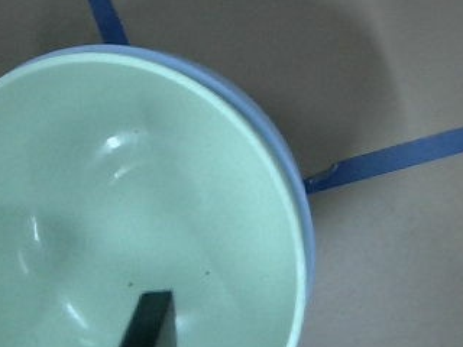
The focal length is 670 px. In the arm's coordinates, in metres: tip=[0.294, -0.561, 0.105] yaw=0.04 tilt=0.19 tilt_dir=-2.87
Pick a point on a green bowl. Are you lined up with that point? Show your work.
Green bowl: pixel (96, 221)
Going straight down, the gripper lands at: (354, 178)
Gap right in the image ≈ -0.106 m
Gap up in the image ≈ -0.019 m
Image right, in the arm's axes = (cos(yaw), sin(yaw)) = (cos(0.04), sin(0.04)) = (0.999, 0.040)
Image up, in the arm's axes = (-sin(yaw), cos(yaw)) = (-0.040, 0.999)
Move = gap right × image right + gap up × image up = -0.106 × (0.999, 0.040) + (-0.019) × (-0.040, 0.999) = (-0.105, -0.023) m
Goal = tip + move = (0.294, -0.561) + (-0.105, -0.023) = (0.189, -0.584) m
Distance to move = √((-0.105)² + (-0.023)²) = 0.107 m
Lined up (within 0.02 m)? 0.107 ≥ 0.02, so no
